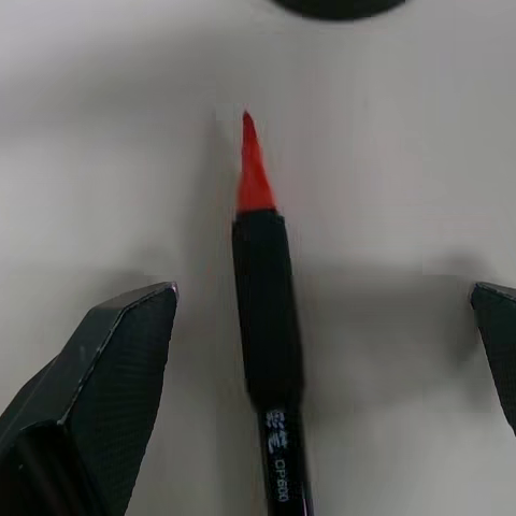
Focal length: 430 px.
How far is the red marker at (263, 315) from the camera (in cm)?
10.0
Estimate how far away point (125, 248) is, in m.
0.12
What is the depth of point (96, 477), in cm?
6.2
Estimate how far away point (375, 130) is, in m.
0.12
